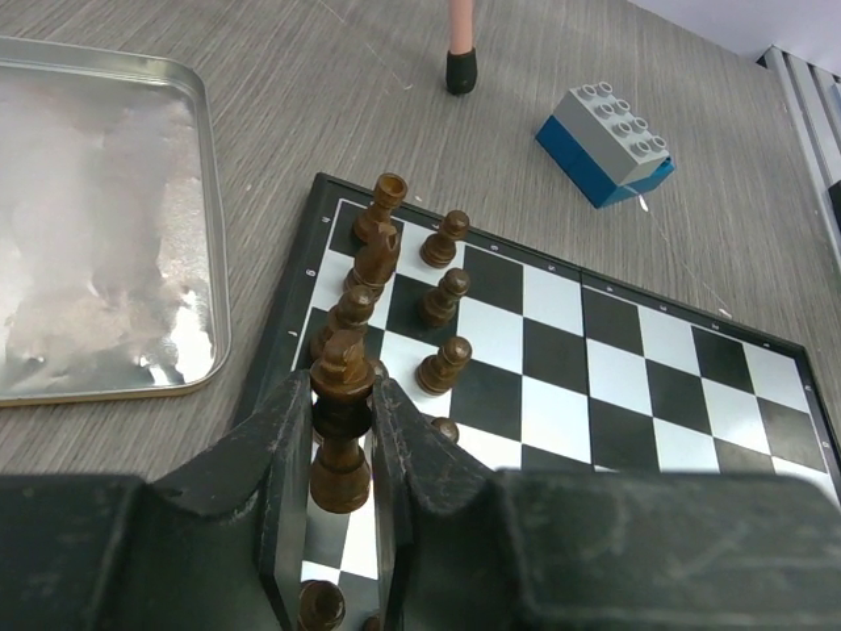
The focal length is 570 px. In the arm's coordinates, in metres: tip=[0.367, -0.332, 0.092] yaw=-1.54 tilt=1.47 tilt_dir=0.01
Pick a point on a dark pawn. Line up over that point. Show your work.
Dark pawn: pixel (440, 246)
Where the gripper would land: (336, 387)
Gap right in the picture ≈ 0.058 m
Gap up in the picture ≈ 0.101 m
Picture right, in the arm's axes = (cos(yaw), sin(yaw)) = (cos(-1.54), sin(-1.54)) = (0.031, -1.000)
Picture up, in the arm's axes = (-sin(yaw), cos(yaw)) = (1.000, 0.031)
Move = gap right * picture right + gap up * picture up = 0.058 * (0.031, -1.000) + 0.101 * (1.000, 0.031) = (0.103, -0.055) m
New position = tip + move = (0.367, -0.332) + (0.103, -0.055) = (0.470, -0.387) m
Distance to move = sqrt(0.103^2 + (-0.055)^2) = 0.117 m
Already lined up (within 0.02 m)? 0.117 >= 0.02, so no
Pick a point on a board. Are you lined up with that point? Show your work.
Board: pixel (614, 381)
Where the gripper would land: (336, 387)
Gap right in the picture ≈ 0.143 m
Gap up in the picture ≈ 0.051 m
Picture right, in the arm's axes = (cos(yaw), sin(yaw)) = (cos(-1.54), sin(-1.54)) = (0.031, -1.000)
Picture up, in the arm's axes = (-sin(yaw), cos(yaw)) = (1.000, 0.031)
Move = gap right * picture right + gap up * picture up = 0.143 * (0.031, -1.000) + 0.051 * (1.000, 0.031) = (0.055, -0.141) m
New position = tip + move = (0.367, -0.332) + (0.055, -0.141) = (0.422, -0.473) m
Distance to move = sqrt(0.055^2 + (-0.141)^2) = 0.151 m
Lined up (within 0.02 m)? 0.151 >= 0.02, so no
